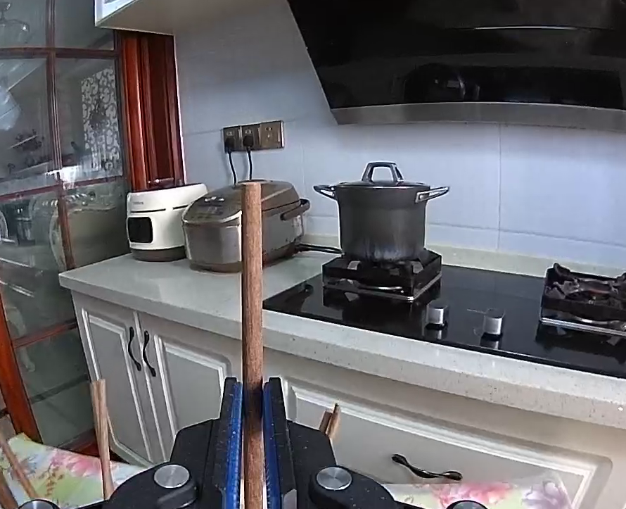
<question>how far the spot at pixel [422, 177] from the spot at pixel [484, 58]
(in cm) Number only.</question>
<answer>39.3</answer>
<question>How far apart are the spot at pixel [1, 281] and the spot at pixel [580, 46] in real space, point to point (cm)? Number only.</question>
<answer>174.0</answer>
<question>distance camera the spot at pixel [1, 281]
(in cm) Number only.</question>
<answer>116.6</answer>
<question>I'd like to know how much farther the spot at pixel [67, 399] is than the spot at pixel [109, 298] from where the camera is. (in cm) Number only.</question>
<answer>36.4</answer>
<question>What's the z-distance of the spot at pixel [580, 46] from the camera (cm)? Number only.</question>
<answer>70.7</answer>
